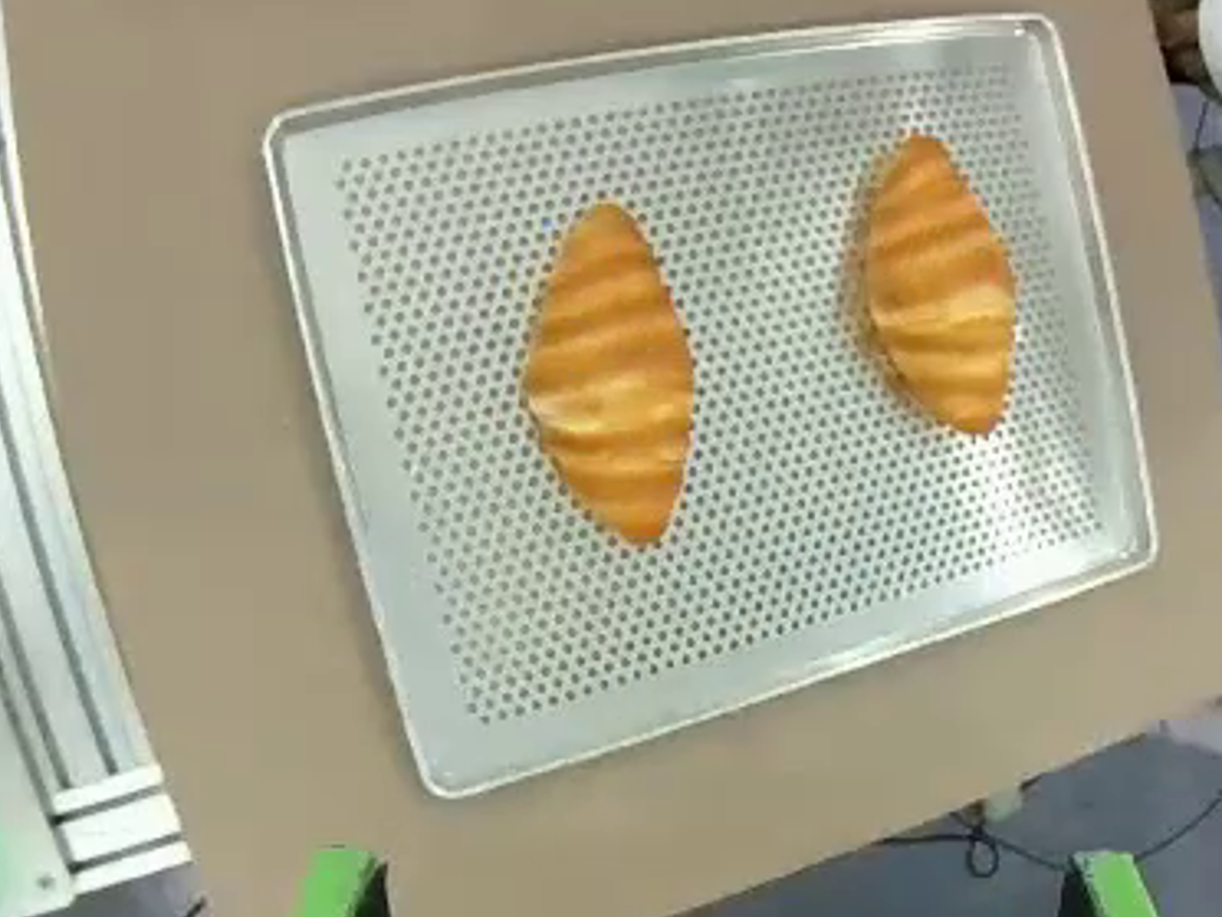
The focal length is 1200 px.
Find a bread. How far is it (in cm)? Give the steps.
Position in the image: (606, 376)
Edges: (607, 205), (607, 527)
Size in pixels = 527 - 205 = 322 px
True size ~ 14.0 cm
Distance from the camera = focal length * true size / size in pixels = 1200 * 14.0 / 322 = 52.2 cm
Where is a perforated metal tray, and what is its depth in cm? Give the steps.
Position in the image: (845, 534)
Edges: (653, 51), (784, 688)
Size in pixels = sqrt((784 - 653)**2 + (688 - 51)**2) = 650 px
True size ~ 30.9 cm
Distance from the camera = focal length * true size / size in pixels = 1200 * 30.9 / 650 = 57.0 cm
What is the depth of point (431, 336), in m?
0.504
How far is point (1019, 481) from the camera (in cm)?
61.1
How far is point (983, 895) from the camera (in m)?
1.711
